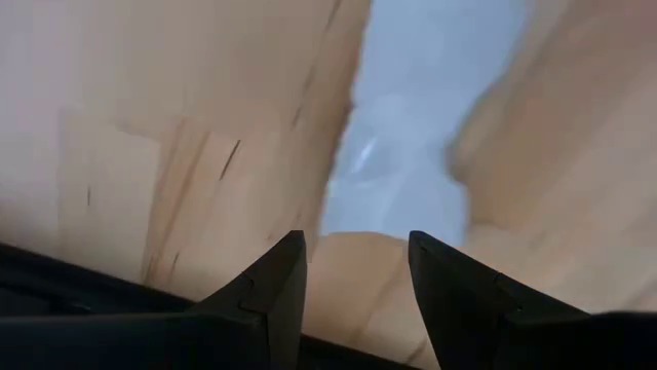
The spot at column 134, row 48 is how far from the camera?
About 13.4 centimetres from the camera.

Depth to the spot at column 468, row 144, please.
It's 14.8 centimetres away.

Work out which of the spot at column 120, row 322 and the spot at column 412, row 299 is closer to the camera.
The spot at column 120, row 322 is closer.

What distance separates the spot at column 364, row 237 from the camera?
Depth: 17.4 centimetres.

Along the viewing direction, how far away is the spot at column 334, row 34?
12.9 centimetres.

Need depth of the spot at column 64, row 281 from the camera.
Roughly 18.9 centimetres.

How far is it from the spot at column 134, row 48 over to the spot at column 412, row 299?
The distance is about 18.6 centimetres.

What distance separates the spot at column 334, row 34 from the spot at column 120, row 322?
12.3 centimetres

